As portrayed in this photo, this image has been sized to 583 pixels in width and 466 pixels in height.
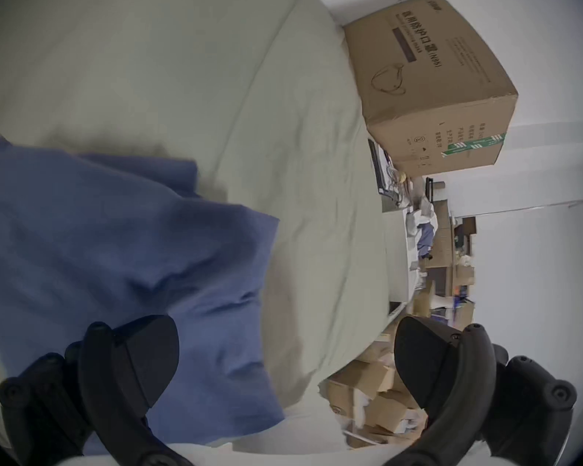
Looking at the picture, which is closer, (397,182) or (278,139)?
(278,139)

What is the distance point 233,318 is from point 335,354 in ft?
0.819

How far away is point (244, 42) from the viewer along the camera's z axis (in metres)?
0.199

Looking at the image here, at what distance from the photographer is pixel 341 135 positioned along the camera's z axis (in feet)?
1.273

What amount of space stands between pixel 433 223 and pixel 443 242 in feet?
2.101

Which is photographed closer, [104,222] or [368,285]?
[104,222]

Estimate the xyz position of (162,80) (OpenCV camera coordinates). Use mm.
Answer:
(-116, -135, 129)

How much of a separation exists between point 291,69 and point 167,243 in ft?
1.069

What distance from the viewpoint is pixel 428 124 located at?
1.579 feet

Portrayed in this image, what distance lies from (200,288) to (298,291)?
14.8cm

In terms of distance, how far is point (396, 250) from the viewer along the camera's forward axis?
560 mm

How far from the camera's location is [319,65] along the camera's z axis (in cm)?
35.4

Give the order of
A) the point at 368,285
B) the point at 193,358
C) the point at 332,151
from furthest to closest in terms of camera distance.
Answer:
the point at 368,285, the point at 332,151, the point at 193,358

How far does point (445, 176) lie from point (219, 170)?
2936 mm

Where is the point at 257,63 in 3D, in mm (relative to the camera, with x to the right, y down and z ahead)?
(-45, -227, 217)

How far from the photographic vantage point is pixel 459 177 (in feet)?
6.876

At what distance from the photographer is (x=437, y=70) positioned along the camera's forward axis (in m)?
0.385

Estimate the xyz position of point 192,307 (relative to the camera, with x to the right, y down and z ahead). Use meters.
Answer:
(-0.073, 0.056, 0.140)

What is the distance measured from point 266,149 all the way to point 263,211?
7.4 centimetres

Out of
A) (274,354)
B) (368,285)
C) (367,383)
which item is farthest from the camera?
(367,383)

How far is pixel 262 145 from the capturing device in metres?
0.223

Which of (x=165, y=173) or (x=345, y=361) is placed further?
(x=345, y=361)

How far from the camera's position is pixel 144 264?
0.115 meters
